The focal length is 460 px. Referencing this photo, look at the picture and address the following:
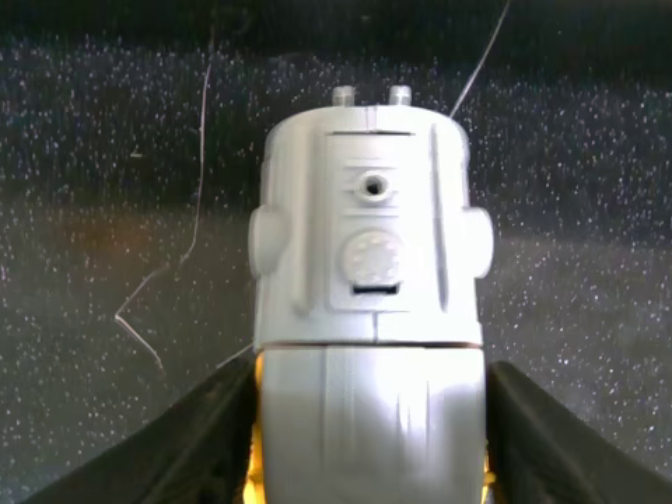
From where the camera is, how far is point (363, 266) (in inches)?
3.16

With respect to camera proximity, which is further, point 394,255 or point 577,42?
point 577,42

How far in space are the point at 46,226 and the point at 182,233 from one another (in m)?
0.048

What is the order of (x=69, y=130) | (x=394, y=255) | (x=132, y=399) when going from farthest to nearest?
(x=69, y=130) > (x=132, y=399) > (x=394, y=255)

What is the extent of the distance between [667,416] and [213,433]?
0.146 m

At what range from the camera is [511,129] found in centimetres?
17.5

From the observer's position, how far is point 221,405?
7.4 centimetres

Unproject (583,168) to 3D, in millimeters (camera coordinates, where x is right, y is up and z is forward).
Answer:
(94, 32, 170)

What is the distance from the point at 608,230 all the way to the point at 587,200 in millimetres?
13

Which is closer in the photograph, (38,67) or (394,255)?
(394,255)

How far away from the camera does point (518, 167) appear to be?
17.0 cm

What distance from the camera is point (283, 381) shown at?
0.080 meters

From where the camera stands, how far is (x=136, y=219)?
161mm

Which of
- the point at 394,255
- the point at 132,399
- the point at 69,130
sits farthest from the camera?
the point at 69,130

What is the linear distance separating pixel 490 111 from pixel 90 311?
0.163 metres

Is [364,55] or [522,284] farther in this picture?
[364,55]

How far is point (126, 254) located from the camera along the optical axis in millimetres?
157

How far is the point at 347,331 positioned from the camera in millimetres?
79

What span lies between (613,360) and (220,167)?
152mm

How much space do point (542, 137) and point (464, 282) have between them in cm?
11.9

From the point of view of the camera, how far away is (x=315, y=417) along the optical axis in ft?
0.253

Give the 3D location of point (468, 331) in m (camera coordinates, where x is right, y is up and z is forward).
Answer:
(0.024, -0.014, 0.081)

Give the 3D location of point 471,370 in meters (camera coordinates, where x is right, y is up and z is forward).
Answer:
(0.024, -0.021, 0.080)
